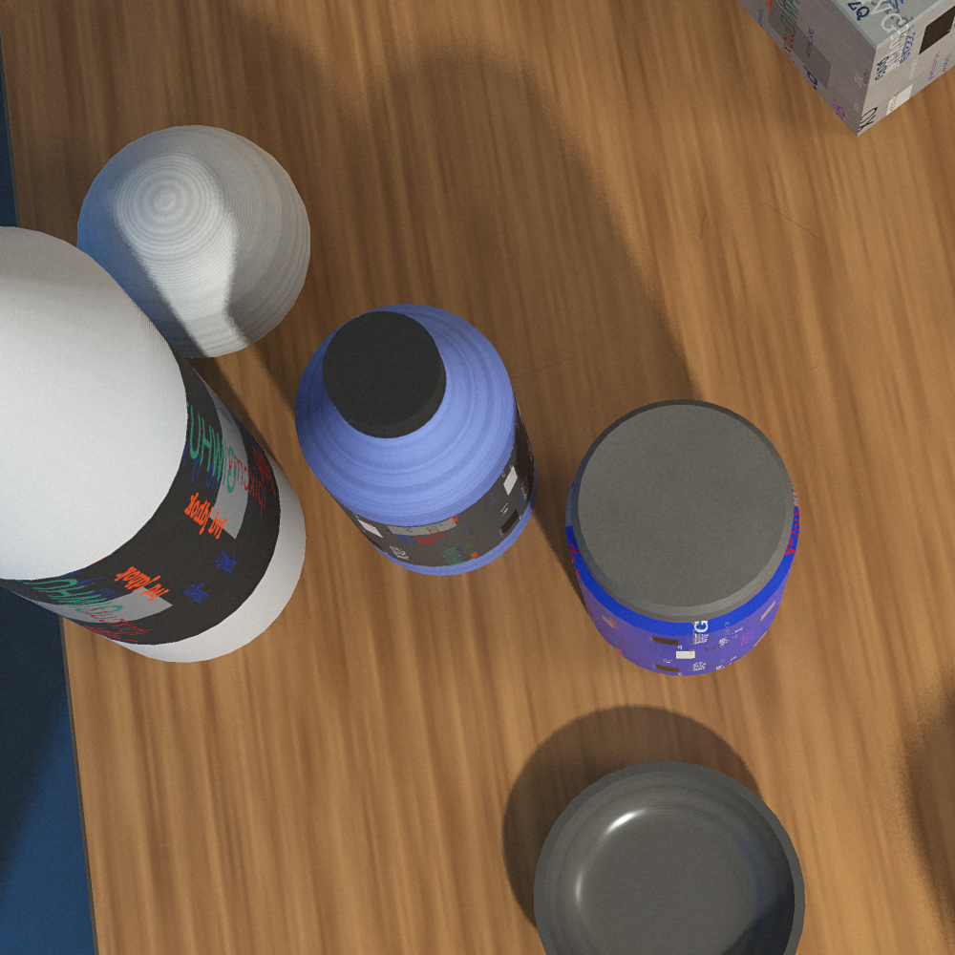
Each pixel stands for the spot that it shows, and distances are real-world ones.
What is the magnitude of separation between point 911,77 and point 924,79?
13 millimetres

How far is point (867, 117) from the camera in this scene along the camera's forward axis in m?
0.608

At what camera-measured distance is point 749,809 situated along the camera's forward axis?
562 millimetres

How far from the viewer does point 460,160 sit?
24.87 inches

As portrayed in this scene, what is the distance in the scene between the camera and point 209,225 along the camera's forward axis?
0.562m

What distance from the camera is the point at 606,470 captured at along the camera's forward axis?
19.33 inches

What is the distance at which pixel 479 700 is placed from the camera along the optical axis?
0.591m

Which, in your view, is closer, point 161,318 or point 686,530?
point 686,530

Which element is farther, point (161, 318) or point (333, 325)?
point (333, 325)

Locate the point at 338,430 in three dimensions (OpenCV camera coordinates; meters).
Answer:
(-0.036, -0.012, 0.501)

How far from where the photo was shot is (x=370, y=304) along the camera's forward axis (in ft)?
2.047

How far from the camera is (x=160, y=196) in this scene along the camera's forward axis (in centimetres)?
56.2

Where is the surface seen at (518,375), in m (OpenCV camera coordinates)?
(0.013, -0.032, 0.613)

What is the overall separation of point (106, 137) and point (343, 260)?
9.4 centimetres

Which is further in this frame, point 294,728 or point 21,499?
point 294,728

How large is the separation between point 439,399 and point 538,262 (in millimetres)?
145

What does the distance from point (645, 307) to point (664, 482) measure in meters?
0.137
